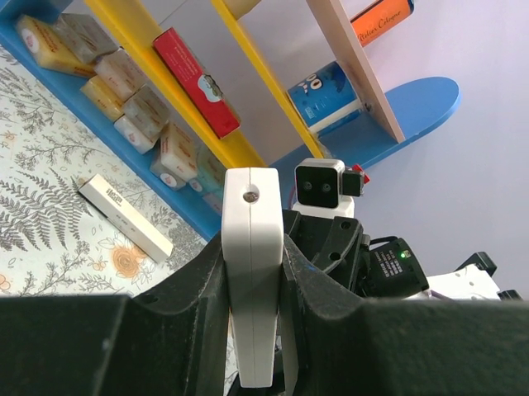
- width (the small white box seen at (96, 190)): 1.3 in
- the small white box seen at (96, 190) camera depth: 16.3 in
- true length of the small white box seen at (96, 190): 5.9 in
